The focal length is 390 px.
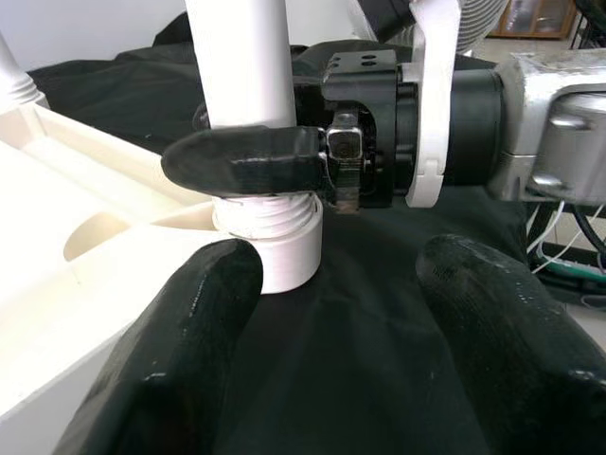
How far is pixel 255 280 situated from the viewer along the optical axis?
0.096 metres

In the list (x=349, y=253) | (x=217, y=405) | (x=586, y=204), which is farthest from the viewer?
(x=349, y=253)

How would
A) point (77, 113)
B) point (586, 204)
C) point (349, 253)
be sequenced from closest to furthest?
point (586, 204) < point (349, 253) < point (77, 113)

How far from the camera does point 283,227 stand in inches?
6.81

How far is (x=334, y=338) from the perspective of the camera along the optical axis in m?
0.183

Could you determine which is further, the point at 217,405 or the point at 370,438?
the point at 370,438

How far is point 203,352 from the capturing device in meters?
0.063

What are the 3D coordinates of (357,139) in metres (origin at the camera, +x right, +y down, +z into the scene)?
(0.017, -0.029, 0.132)

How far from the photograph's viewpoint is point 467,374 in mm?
75

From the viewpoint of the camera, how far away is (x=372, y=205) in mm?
155

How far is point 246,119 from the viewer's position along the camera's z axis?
148 millimetres

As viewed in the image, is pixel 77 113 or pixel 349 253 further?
pixel 77 113

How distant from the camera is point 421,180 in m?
0.140

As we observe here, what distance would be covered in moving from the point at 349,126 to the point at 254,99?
0.127 ft

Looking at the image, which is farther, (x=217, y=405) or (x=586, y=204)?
(x=586, y=204)

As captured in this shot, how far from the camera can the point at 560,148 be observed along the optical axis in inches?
5.04

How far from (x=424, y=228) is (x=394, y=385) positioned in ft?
0.366

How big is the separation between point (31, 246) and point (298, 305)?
142 mm

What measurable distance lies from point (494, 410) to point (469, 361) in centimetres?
1.0

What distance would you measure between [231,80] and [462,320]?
11.3 centimetres

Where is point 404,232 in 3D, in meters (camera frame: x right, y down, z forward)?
(0.061, 0.004, 0.242)

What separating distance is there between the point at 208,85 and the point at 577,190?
0.136 m

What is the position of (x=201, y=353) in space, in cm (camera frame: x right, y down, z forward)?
(-1.7, 2.0, 6.3)
